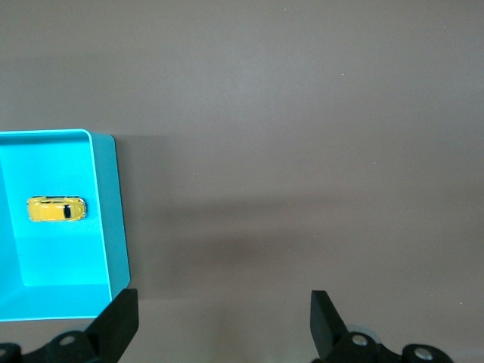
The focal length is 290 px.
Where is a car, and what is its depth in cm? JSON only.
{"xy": [56, 210], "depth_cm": 53.7}
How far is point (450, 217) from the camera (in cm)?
57.7
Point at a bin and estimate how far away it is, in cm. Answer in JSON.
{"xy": [106, 219], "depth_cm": 49.7}
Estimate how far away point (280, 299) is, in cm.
61.1
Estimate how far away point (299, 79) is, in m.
0.528
